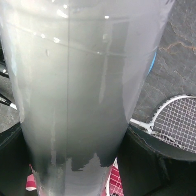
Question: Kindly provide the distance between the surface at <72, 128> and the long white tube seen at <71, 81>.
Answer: 2.4 centimetres

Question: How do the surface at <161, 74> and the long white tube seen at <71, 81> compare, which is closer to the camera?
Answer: the long white tube seen at <71, 81>

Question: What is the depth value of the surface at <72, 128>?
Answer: 7.5 centimetres

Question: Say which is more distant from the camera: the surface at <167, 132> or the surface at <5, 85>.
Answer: the surface at <167, 132>

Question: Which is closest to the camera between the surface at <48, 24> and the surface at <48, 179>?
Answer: the surface at <48, 24>

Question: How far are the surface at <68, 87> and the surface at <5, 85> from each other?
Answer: 29.9 centimetres

